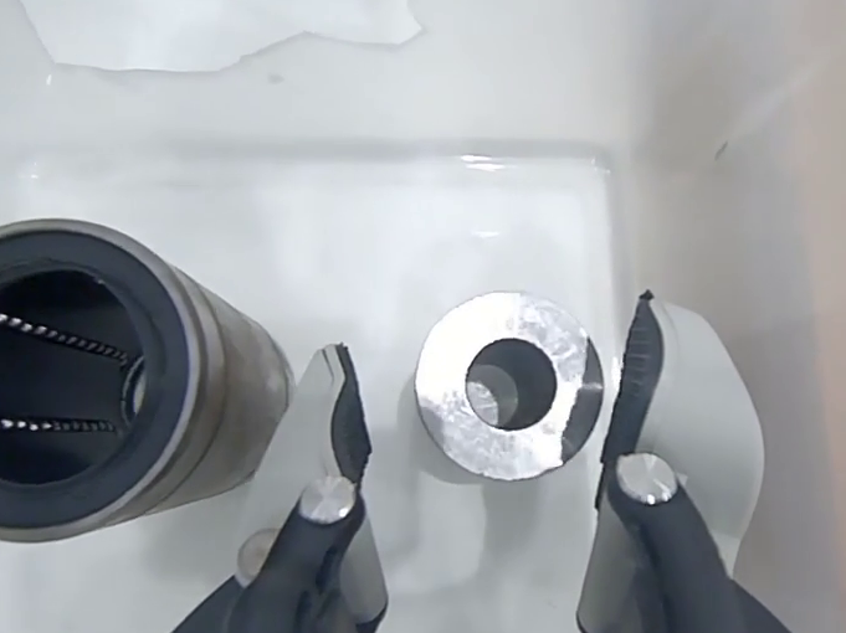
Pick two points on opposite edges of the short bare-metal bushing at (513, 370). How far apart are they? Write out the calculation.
Actual size ≈ 3.8 cm
Edges: (484, 478), (533, 297)
Apparent size = sqrt((533 - 484)^2 + (478 - 297)^2) = 188 px
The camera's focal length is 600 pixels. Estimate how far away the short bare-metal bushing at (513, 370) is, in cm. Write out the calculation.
Depth = focal length * actual size / apparent size = 600 * 3.8 / 188 = 12.1 cm
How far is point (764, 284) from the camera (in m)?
0.113
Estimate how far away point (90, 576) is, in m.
0.154
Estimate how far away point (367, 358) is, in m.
0.170
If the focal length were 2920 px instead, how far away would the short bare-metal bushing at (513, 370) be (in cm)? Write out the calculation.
Depth = focal length * actual size / apparent size = 2920 * 3.8 / 188 = 59.0 cm
